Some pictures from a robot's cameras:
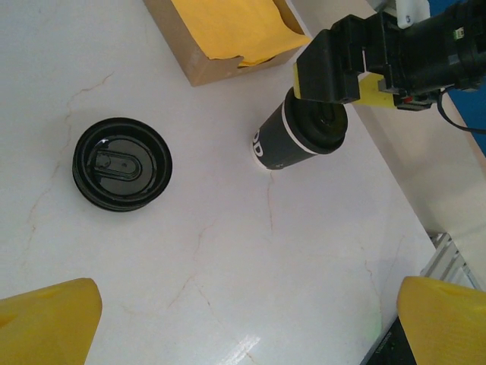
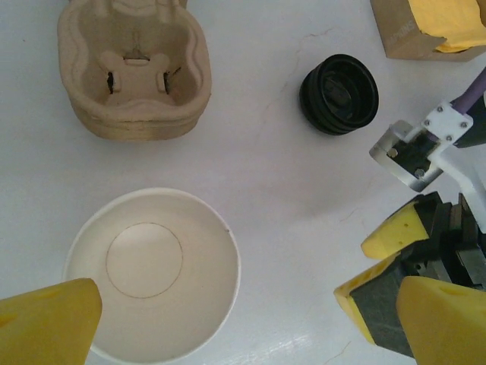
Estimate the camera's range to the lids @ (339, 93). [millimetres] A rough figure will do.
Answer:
About 359 mm
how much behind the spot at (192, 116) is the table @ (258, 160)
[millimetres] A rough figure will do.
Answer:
About 108 mm
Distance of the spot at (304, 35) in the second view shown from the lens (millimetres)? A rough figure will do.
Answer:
About 403 mm
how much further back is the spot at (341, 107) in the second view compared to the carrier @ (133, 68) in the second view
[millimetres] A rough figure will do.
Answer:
About 102 mm
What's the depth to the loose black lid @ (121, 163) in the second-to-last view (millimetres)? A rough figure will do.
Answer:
About 299 mm
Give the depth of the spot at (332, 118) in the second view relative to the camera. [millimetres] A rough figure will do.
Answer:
About 332 mm
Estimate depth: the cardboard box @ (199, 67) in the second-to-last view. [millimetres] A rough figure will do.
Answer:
About 383 mm
